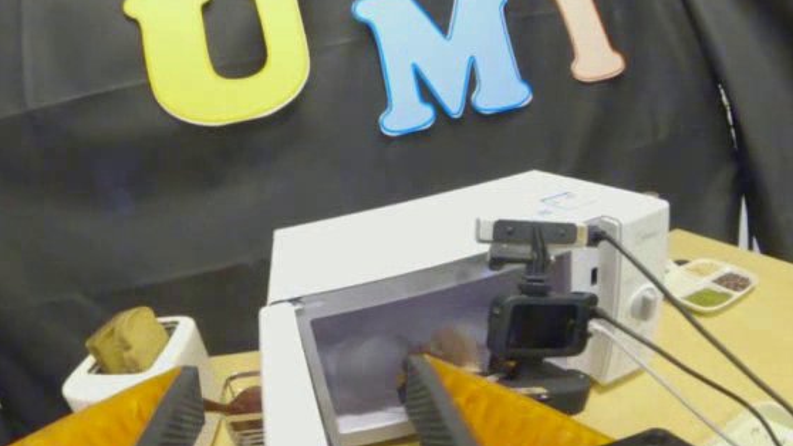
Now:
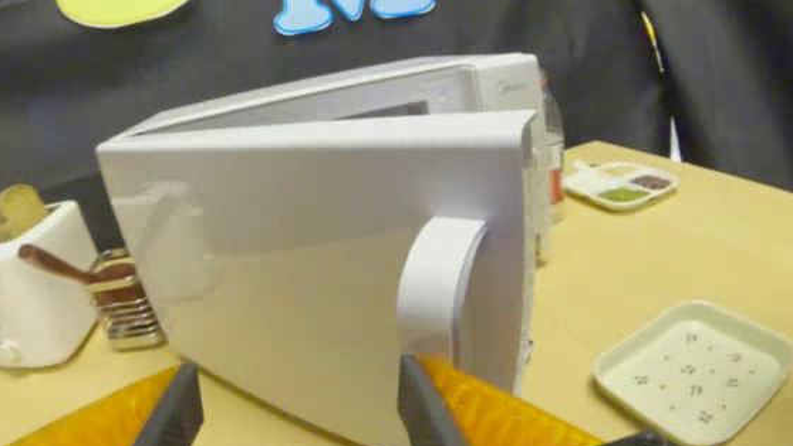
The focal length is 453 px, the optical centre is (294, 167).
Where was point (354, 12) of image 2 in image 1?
[456, 108]
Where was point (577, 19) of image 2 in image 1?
[661, 101]
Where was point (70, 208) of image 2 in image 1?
[188, 326]
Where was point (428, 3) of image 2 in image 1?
[526, 95]
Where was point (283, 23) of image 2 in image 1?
[388, 123]
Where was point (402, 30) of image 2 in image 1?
[501, 125]
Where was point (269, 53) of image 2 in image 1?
[374, 155]
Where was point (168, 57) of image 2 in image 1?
[271, 156]
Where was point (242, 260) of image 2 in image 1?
out of view
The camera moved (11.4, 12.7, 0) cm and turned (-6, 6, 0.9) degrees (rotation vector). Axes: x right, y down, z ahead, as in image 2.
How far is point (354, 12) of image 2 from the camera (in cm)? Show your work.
Same point in image 1: (456, 108)
Lens distortion: too large to triangulate
Depth by eye ~ 86.1 cm
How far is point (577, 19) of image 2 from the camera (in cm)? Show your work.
Same point in image 1: (661, 101)
Lens distortion: too large to triangulate
Depth by eye ~ 95.0 cm
